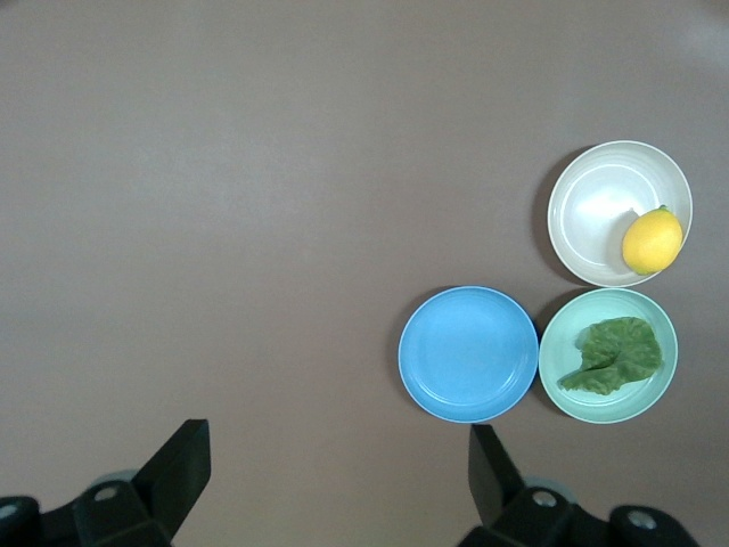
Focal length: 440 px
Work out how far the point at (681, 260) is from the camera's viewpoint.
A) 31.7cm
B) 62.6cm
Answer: B
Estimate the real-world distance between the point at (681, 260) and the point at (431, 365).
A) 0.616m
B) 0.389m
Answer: B
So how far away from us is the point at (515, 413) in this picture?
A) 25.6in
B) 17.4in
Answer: A
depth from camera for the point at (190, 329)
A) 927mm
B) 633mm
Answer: B
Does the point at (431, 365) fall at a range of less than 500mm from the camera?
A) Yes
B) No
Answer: B
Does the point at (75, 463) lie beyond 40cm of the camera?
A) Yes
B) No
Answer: A
